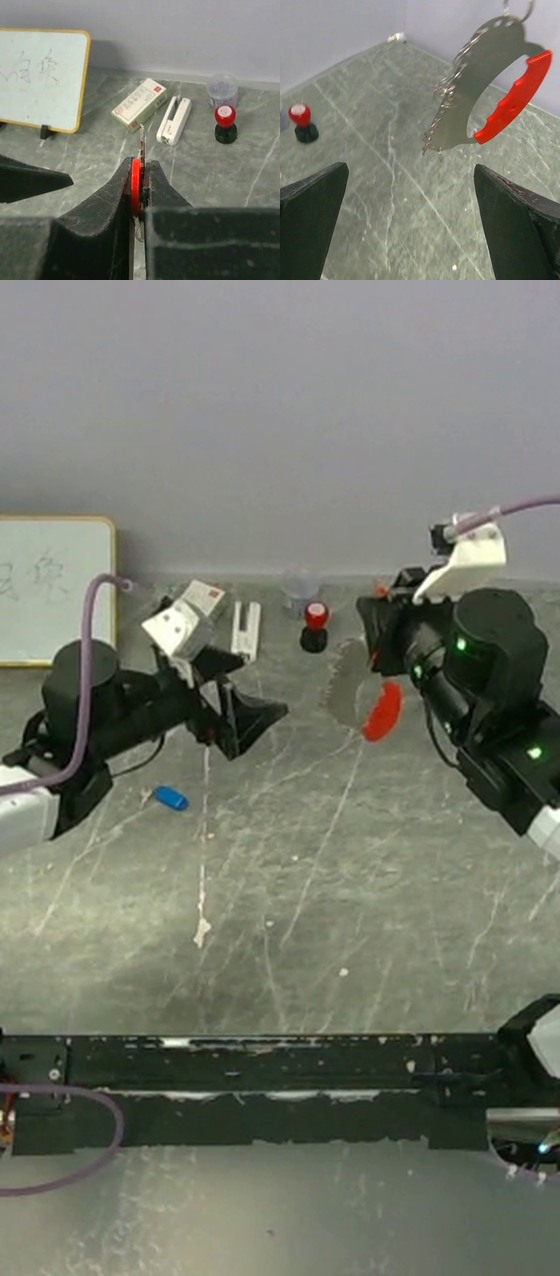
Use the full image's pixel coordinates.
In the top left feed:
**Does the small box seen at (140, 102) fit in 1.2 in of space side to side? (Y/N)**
N

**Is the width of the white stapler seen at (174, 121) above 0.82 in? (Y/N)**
Y

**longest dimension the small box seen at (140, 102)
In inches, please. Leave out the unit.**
4

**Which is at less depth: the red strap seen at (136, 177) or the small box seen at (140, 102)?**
red strap

